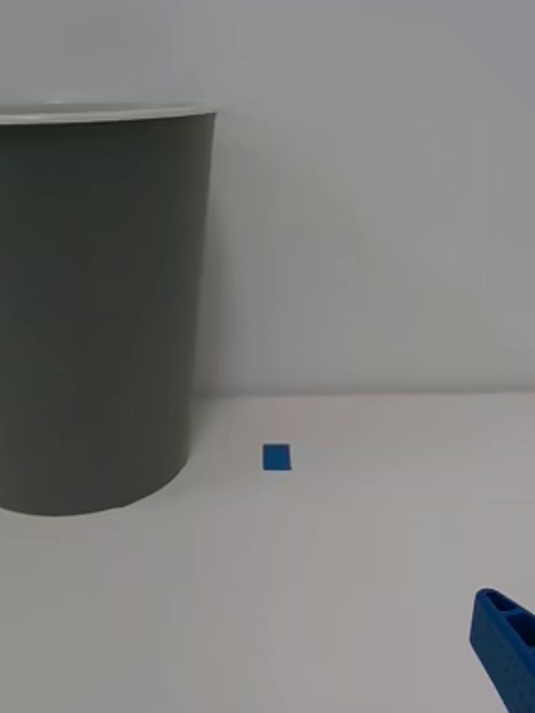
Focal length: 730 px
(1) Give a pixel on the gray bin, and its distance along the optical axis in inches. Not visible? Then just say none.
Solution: (62,315), 14.9 inches
